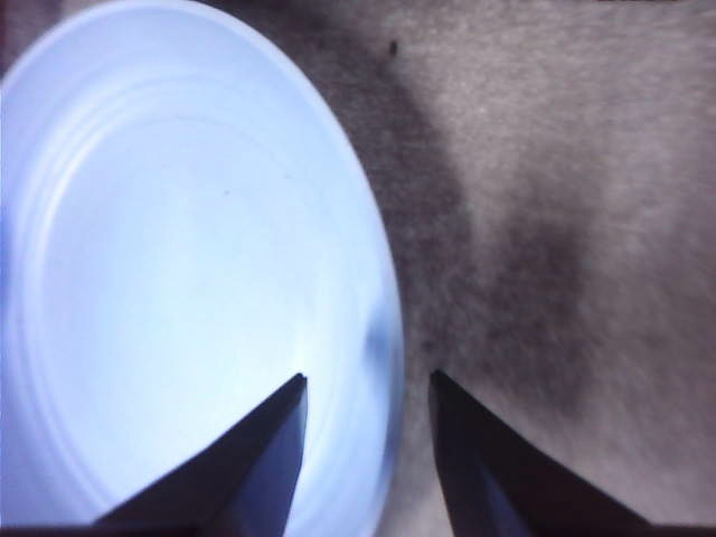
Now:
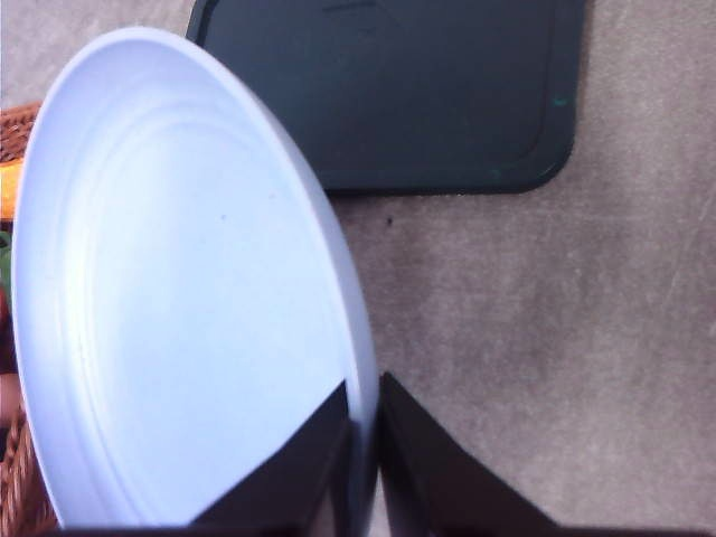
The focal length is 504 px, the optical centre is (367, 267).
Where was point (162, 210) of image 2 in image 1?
out of view
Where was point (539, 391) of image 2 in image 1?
[650, 409]
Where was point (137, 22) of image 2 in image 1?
out of view
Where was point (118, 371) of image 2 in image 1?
out of view
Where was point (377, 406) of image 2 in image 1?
on the gripper
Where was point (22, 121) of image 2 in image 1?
out of view
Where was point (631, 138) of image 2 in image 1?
out of view
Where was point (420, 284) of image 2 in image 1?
[441, 180]
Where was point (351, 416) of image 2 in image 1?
on the gripper
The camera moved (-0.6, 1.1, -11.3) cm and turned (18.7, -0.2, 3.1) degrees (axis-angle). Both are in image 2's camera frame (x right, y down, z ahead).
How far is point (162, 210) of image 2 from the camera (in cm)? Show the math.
In image 1: out of view, so can't triangulate
Depth ≈ 17.7 cm
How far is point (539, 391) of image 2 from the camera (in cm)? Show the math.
In image 1: (650, 409)
Lens distortion: small
With the camera's turn undone = (650, 409) rotated by (-18.7, 0.2, -3.1) degrees = (711, 593)
Disparity in y = 593 − 391 = 202 px
Pixels from centre = 593 − 267 = 326 px
Depth = (focal length × move down − pixels from centre × move ahead) ÷ disparity = (504 × 1.1 − 326 × (-11.3)) ÷ 202 = (554.4 − (-3683.8)) ÷ 202 = 4238.2 ÷ 202 = 21.0 cm
